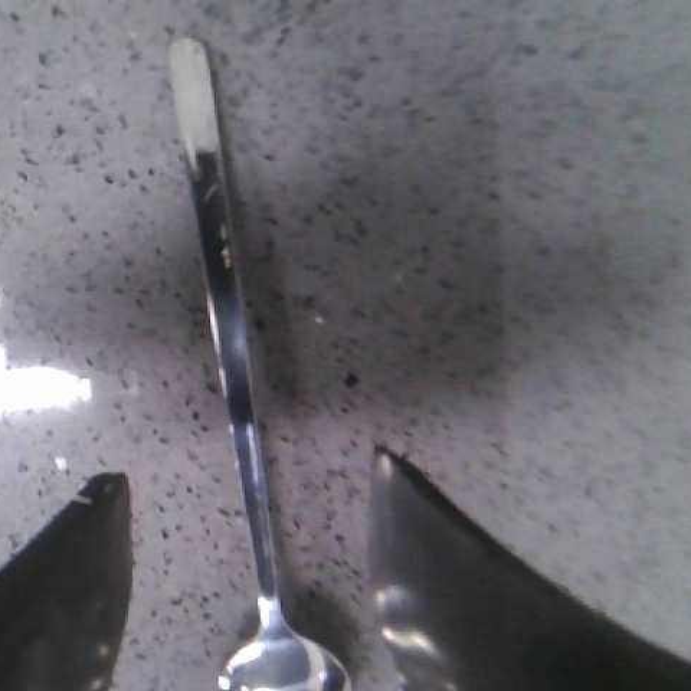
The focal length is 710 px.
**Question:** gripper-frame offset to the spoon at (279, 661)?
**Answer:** 0.7 cm to the right / 8.0 cm down / 5.0 cm forward

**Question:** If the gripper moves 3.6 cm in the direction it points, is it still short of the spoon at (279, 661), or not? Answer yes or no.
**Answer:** Yes

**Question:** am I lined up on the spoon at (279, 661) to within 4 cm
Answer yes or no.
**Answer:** No

